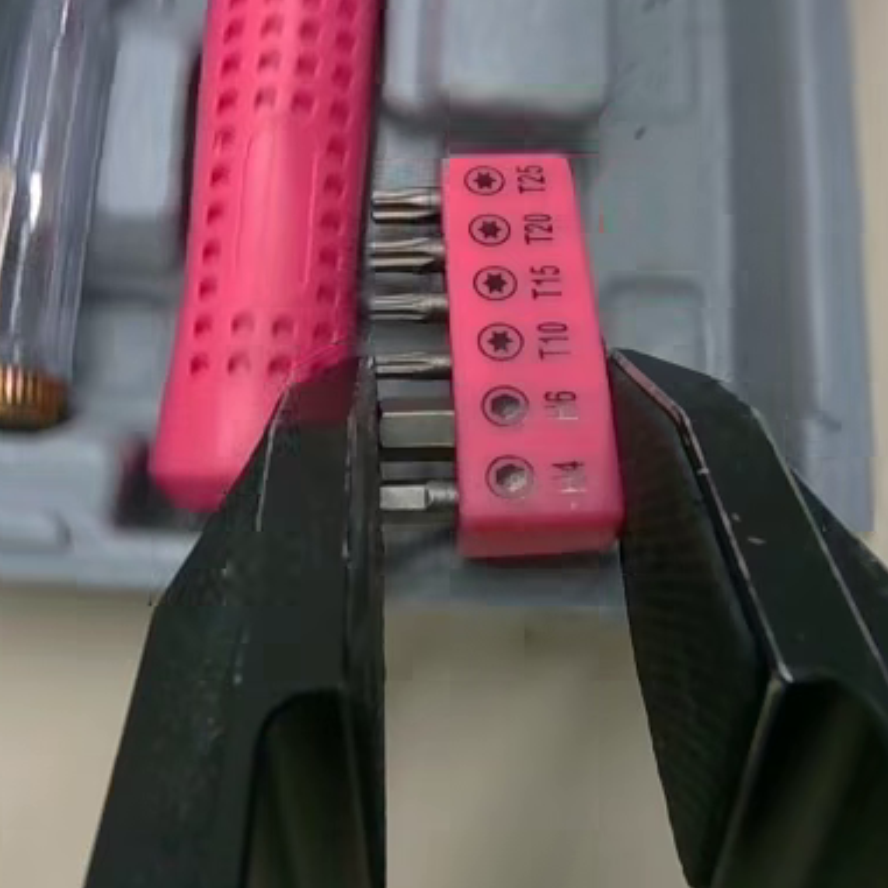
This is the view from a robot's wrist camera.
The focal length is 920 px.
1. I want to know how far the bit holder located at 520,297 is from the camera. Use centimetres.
9.8 cm.
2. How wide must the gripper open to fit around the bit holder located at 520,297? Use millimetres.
15 mm.
